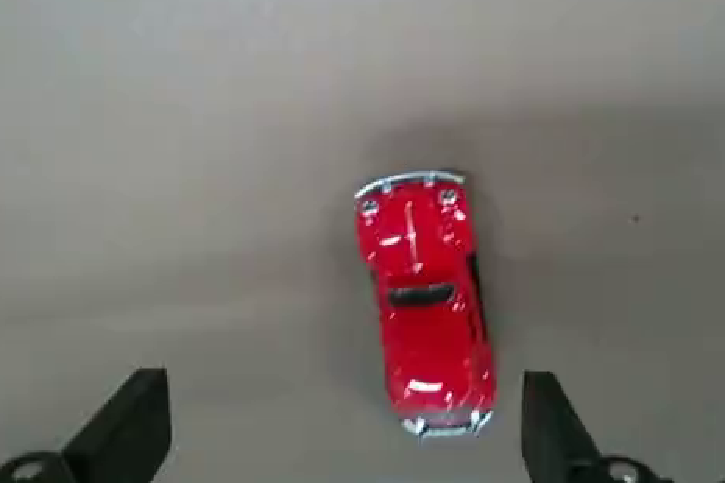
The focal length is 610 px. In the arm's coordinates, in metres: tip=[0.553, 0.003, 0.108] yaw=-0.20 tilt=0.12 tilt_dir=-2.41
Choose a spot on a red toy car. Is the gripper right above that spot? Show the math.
Red toy car: at (426, 309)
Going straight down, the gripper lands at: (379, 266)
Gap right in the picture ≈ 0.018 m
Gap up in the picture ≈ -0.016 m
Picture right, in the arm's axes = (cos(yaw), sin(yaw)) = (cos(-0.20), sin(-0.20)) = (0.980, -0.199)
Picture up, in the arm's axes = (-sin(yaw), cos(yaw)) = (0.199, 0.980)
Move = gap right × picture right + gap up × picture up = 0.018 × (0.980, -0.199) + (-0.016) × (0.199, 0.980) = (0.014, -0.019) m
Target = tip + move = (0.553, 0.003) + (0.014, -0.019) = (0.567, -0.016) m
Length of the move = √(0.014² + (-0.019)²) = 0.024 m
Lined up (within 0.02 m)? 0.024 ≥ 0.02, so no
